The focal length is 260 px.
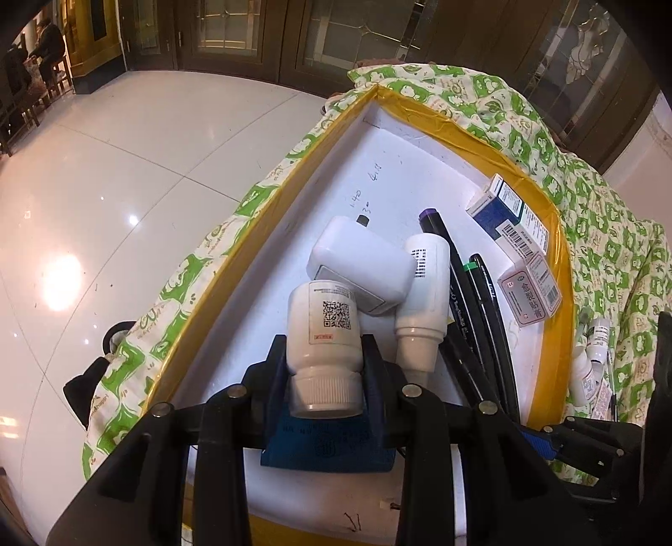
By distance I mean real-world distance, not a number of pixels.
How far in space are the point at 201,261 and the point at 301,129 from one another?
0.983 m

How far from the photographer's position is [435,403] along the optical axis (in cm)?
6.7

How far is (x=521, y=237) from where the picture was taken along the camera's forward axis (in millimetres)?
161

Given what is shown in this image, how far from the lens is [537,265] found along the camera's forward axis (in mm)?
142

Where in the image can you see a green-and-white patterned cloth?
[608,219]

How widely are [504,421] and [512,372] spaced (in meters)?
0.109

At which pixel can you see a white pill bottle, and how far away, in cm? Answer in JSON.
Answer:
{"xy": [323, 336], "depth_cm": 9.8}

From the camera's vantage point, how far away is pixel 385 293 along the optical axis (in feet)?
0.366

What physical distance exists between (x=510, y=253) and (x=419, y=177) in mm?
103

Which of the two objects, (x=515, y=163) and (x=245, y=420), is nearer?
(x=245, y=420)

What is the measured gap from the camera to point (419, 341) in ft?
0.386

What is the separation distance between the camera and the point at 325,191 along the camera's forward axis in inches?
6.52

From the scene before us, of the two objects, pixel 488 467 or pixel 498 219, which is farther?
pixel 498 219

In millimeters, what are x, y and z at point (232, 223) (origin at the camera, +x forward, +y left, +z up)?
(171, 64, 37)

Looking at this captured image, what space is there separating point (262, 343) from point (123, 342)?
0.099 meters

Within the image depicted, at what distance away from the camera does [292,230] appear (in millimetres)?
148

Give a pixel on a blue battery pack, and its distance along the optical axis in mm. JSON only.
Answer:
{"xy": [328, 452], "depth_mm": 98}

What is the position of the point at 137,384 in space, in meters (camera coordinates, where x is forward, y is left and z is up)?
(0.109, 0.105, -0.061)

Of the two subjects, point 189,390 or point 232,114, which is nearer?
point 189,390

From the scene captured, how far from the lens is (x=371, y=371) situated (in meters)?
0.090
